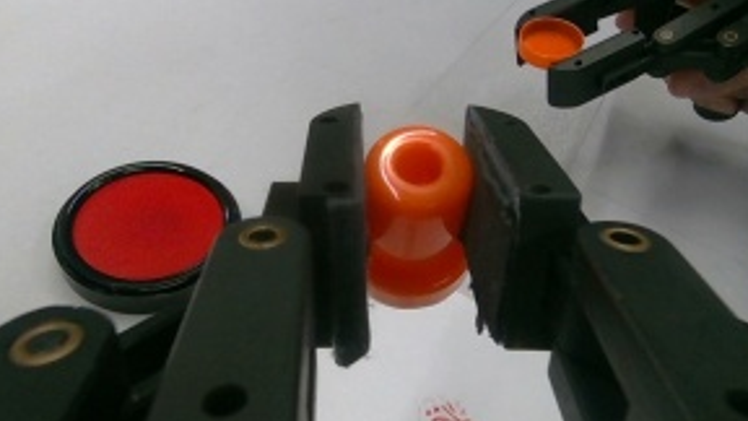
Query: The flat orange cap at pixel (549, 40) is the destination. Which way should the orange stamp at pixel (419, 214) be pushed: left or right?
Result: Right.
Query: Say whether the orange stamp at pixel (419, 214) appears up or down from the flat orange cap at pixel (549, 40) in the image.
Result: Down.
Query: In terms of width, is the flat orange cap at pixel (549, 40) smaller than 1.5 in?
Result: Yes.
Query: Which is it for the orange stamp at pixel (419, 214) to reach the flat orange cap at pixel (549, 40): farther from the camera, or closer to it?
Result: Farther.
